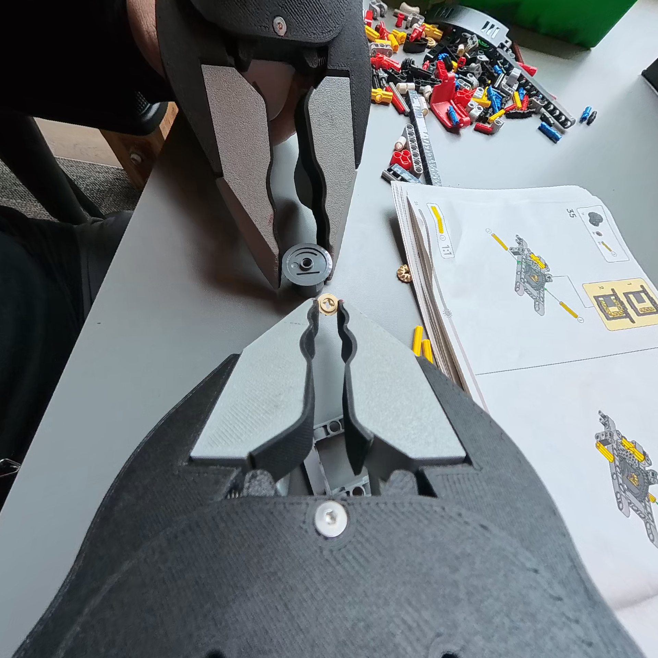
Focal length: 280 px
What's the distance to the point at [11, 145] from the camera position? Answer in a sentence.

The distance from the camera to the point at [11, 145] is 276 millimeters.

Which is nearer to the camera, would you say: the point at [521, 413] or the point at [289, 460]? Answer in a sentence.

Weighing the point at [521, 413] against the point at [289, 460] for camera distance, the nearer is the point at [289, 460].

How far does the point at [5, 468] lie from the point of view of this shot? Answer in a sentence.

The estimated depth of the point at [5, 468] from the camera is 169 millimeters.

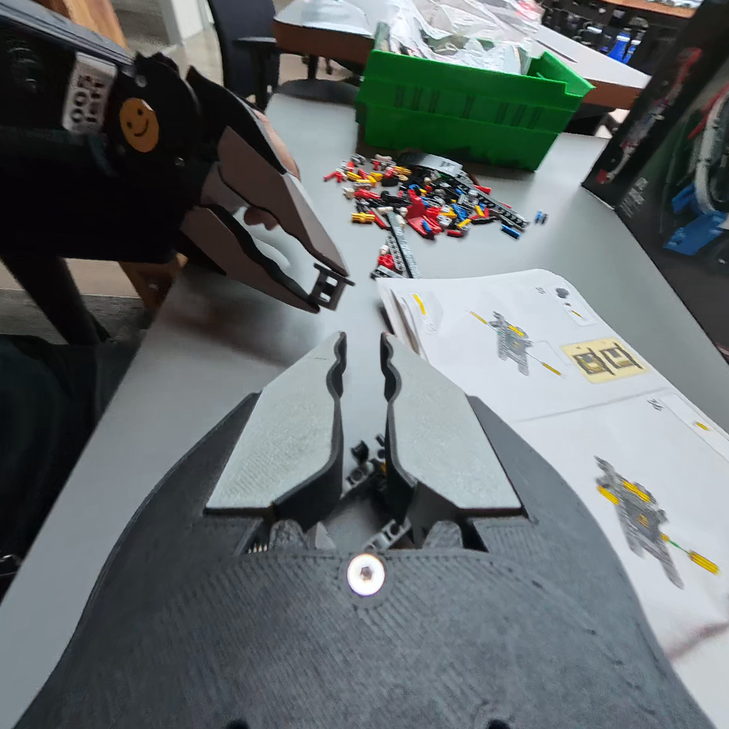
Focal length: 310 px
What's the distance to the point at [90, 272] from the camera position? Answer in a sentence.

The distance from the camera to the point at [90, 272] is 1183 millimeters.

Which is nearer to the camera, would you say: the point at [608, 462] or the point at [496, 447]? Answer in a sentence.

Weighing the point at [608, 462] against the point at [496, 447] for camera distance, the nearer is the point at [496, 447].

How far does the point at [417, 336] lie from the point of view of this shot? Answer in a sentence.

The estimated depth of the point at [417, 336] from the camera is 233 millimeters.

